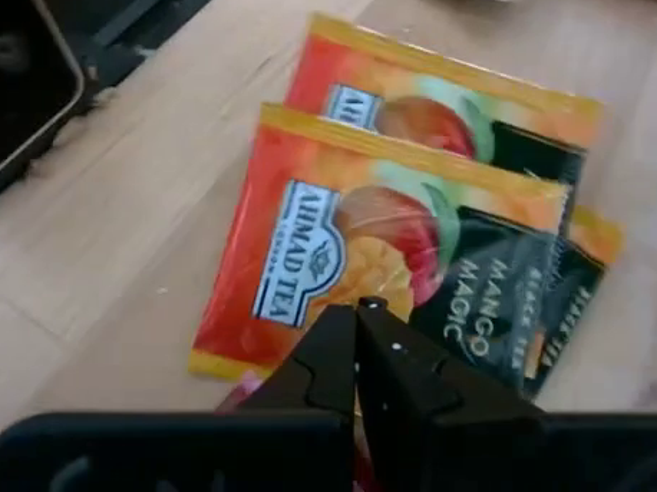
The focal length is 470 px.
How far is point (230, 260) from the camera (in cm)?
10.7
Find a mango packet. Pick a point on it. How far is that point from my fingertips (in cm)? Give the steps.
Where the fingertips would meet: pixel (354, 317), depth ≈ 10.9 cm
Mango packet: pixel (377, 217), depth ≈ 10.5 cm
Ahead = object depth - fingertip depth = 10.5 - 10.9 = -0.4 cm
Right of the fingertips ≈ 0.5 cm
Down from the fingertips ≈ -2.3 cm
Straight-line distance = sqrt(ahead^2 + right^2 + down^2) = sqrt((-0.4)^2 + 0.5^2 + (-2.3)^2) = 2.4 cm
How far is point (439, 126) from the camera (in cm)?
11.0
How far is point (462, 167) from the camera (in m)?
0.108
